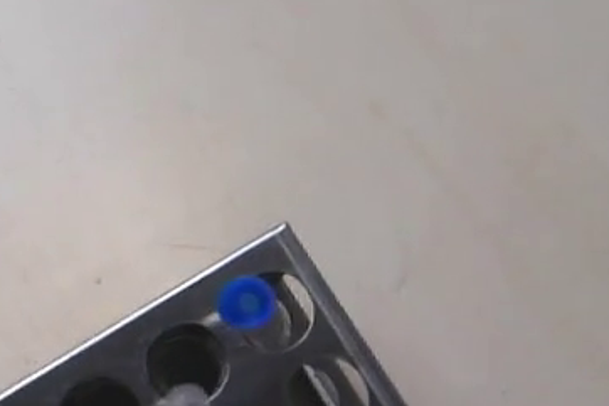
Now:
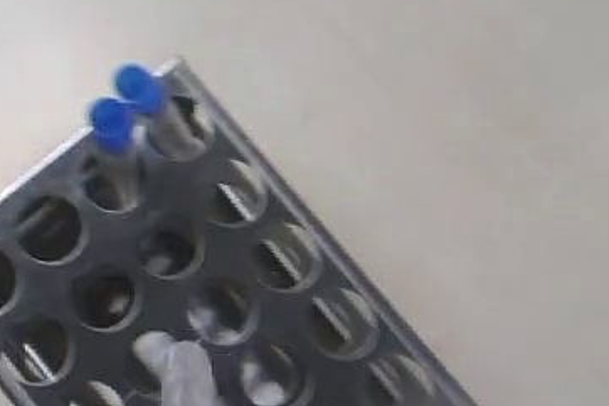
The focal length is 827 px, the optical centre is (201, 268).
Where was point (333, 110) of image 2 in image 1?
[436, 276]
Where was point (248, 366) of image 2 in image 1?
out of view
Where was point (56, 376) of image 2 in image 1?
out of view
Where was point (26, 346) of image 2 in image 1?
out of view
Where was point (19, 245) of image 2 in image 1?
out of view
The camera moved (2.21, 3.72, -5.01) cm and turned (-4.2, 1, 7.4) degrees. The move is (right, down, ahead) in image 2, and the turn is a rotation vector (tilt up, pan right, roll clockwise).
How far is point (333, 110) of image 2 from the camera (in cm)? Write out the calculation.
In image 1: (436, 276)
Lens distortion: small
Without the rotation = (436, 276) rotated by (4.2, -1, -7.4) degrees = (416, 186)
Shift in x = 416 - 333 = 83 px
Pixels from centre = 416 - 201 = 215 px
Depth = (focal length * move right - pixels from centre * move ahead) / shift = (827 * 2.21 - 215 * (-5.01)) / 83 = (1827.67 - (-1077.15)) / 83 = 2904.82 / 83 = 35.0 cm
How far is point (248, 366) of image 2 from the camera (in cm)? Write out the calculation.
In image 1: out of view, so can't triangulate
Depth ~ 25.3 cm
